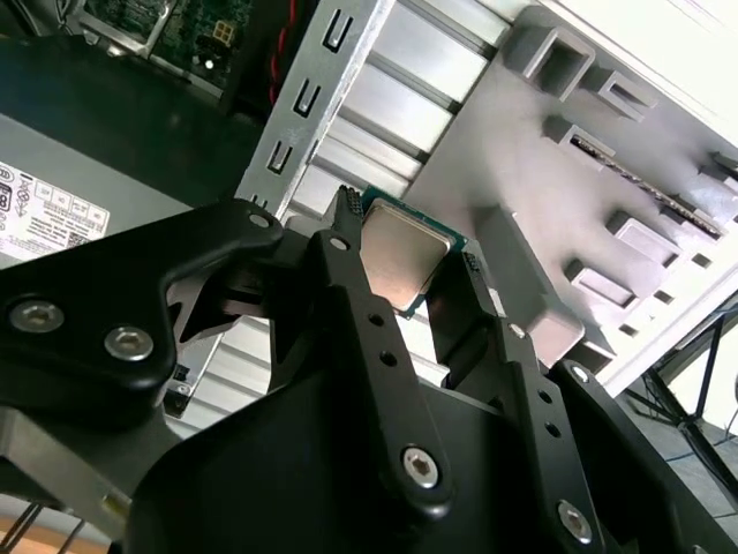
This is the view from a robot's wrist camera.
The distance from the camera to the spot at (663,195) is 0.305m.
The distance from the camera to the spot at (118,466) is 0.062m.
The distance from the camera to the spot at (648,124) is 0.305m.
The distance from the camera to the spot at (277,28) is 0.149m.
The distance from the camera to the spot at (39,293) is 0.067m.
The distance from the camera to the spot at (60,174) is 0.178m.
